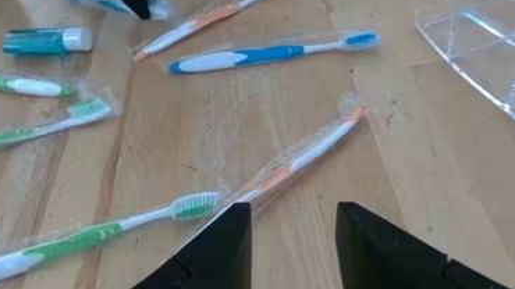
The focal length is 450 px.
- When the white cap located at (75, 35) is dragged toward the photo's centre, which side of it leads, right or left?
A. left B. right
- B. right
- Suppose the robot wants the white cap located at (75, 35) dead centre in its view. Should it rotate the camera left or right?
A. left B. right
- A. left
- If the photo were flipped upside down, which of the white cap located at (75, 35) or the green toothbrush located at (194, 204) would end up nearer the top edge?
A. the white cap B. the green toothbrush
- B. the green toothbrush
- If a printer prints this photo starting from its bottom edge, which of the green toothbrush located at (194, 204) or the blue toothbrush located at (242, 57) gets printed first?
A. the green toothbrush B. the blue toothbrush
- A. the green toothbrush
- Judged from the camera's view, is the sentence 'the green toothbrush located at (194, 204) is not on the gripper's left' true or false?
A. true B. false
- B. false
